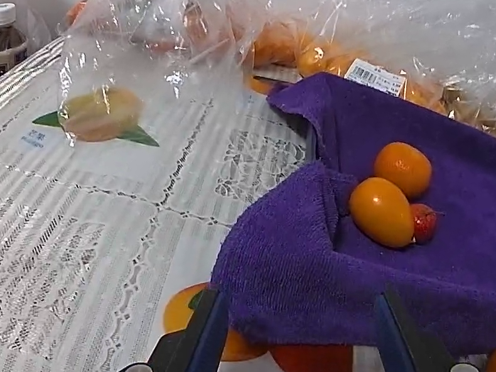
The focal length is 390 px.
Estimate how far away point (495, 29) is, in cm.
39.4
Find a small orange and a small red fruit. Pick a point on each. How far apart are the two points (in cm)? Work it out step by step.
Small orange: at (399, 163), depth ~ 24.8 cm
Small red fruit: at (424, 217), depth ~ 22.2 cm
Gap in the image plane ~ 3.5 cm
Depth gap = 24.8 - 22.2 = 2.6 cm
Straight-line distance = sqrt(gap in the image plane**2 + depth gap**2) = sqrt(3.5**2 + 2.6**2) = 4.4 cm
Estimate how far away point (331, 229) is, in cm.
18.8
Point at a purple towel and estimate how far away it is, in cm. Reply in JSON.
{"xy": [301, 276], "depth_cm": 15.2}
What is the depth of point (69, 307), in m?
0.13
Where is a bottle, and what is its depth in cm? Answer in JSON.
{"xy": [1, 49], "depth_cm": 26.5}
